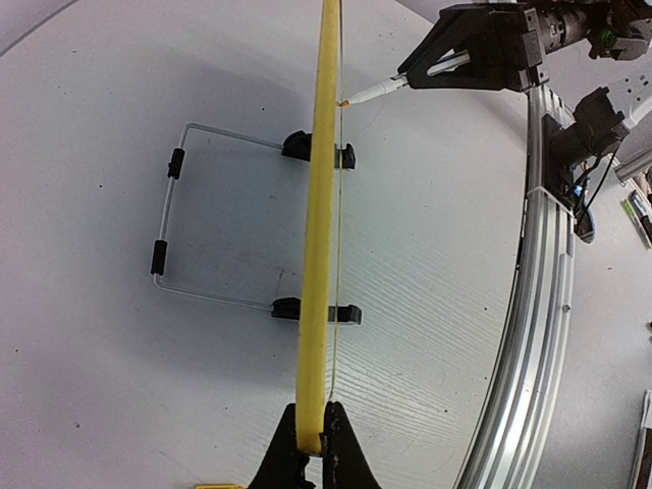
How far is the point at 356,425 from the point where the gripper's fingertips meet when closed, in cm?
20.4

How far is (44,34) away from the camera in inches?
11.84

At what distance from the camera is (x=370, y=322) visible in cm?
30.1

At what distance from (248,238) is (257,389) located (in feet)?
0.413

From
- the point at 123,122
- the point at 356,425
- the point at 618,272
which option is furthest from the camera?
the point at 618,272

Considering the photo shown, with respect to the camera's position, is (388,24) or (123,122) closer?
(123,122)

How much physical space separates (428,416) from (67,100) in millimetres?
485

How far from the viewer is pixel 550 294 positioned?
1.227ft

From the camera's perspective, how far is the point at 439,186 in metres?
0.386

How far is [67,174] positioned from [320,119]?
0.958ft

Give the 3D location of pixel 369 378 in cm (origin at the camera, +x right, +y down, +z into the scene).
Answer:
(4.5, 12.2, 28.3)

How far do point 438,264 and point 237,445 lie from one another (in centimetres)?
25.7

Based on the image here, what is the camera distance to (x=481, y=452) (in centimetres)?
28.1

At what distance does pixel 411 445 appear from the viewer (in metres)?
0.271

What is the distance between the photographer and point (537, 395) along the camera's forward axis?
31.6 centimetres

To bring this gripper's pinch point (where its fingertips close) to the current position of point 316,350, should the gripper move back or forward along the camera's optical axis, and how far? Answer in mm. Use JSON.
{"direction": "back", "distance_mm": 27}

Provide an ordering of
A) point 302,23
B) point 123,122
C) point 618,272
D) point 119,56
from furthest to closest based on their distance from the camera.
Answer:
1. point 618,272
2. point 302,23
3. point 119,56
4. point 123,122

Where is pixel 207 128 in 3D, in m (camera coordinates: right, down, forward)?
(-0.108, -0.107, 0.317)

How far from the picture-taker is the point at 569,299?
382 millimetres

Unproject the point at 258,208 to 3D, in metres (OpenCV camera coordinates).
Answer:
(-0.053, -0.027, 0.307)

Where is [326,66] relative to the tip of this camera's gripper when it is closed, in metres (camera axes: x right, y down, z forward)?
(0.002, -0.101, -0.002)

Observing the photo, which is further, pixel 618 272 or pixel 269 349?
pixel 618 272

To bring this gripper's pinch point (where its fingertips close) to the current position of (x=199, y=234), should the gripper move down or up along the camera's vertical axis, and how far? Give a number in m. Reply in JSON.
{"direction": "up", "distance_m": 0.054}

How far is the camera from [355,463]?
63mm

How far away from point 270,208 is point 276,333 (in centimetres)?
11.1

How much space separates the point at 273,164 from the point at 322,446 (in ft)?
0.943
